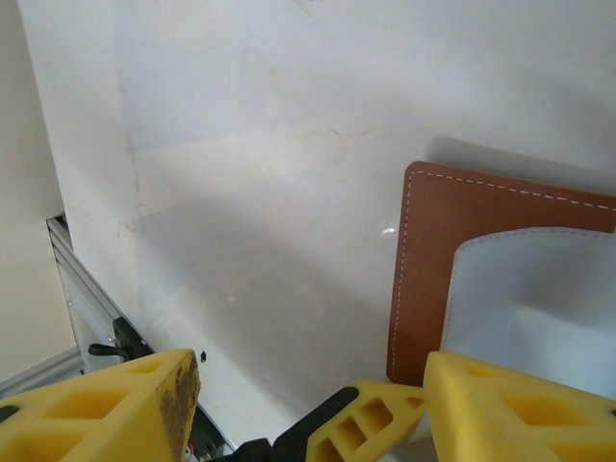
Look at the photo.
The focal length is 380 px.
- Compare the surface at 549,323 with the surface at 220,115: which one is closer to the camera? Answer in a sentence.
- From the camera's viewpoint, the closer of the surface at 549,323 and the surface at 220,115 is the surface at 549,323.
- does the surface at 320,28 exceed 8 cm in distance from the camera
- Yes.
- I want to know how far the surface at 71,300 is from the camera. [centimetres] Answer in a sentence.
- The image puts the surface at 71,300 at a depth of 58.7 cm.
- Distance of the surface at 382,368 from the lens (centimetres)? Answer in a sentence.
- The depth of the surface at 382,368 is 17.7 cm.
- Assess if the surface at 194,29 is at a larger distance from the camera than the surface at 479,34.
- Yes.
